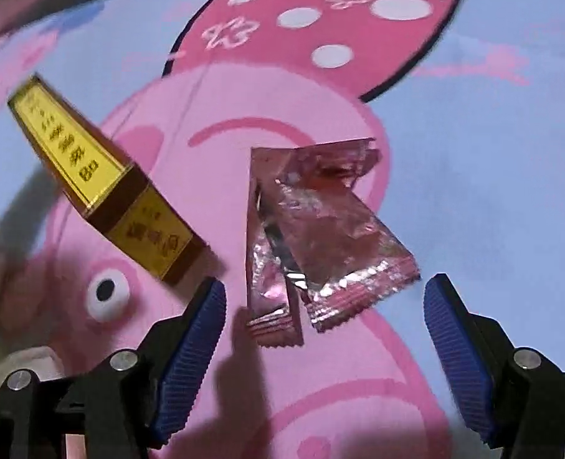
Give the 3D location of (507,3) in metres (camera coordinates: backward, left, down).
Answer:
(-0.201, -0.157, -0.158)

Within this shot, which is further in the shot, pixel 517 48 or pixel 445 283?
pixel 517 48

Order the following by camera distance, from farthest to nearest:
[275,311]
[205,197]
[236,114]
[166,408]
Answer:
[236,114] → [205,197] → [275,311] → [166,408]

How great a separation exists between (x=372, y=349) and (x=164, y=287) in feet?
0.281

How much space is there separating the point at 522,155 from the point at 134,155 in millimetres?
196

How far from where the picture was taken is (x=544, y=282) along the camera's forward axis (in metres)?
0.116

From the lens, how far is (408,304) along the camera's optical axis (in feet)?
0.418

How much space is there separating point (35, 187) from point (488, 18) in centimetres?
31.3

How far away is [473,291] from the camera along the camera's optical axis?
0.123 m

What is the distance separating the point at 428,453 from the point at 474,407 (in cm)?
4.5

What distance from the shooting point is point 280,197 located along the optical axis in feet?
0.479

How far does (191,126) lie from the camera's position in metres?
0.197

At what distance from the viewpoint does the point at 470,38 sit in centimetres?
18.9

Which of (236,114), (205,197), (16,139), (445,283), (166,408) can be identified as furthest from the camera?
(16,139)

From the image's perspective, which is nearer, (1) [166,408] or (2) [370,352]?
(1) [166,408]

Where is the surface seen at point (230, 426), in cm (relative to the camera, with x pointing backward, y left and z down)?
(-12.0, 1.9, 6.9)

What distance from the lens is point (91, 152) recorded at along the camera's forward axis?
11.3 centimetres

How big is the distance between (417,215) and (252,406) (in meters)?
0.095

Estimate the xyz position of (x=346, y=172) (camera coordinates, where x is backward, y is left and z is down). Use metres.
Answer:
(-0.157, -0.027, -0.024)

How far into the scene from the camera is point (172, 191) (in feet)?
0.580

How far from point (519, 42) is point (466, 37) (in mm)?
35

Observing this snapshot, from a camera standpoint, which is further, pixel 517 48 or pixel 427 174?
pixel 517 48

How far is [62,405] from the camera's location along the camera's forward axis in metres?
0.071
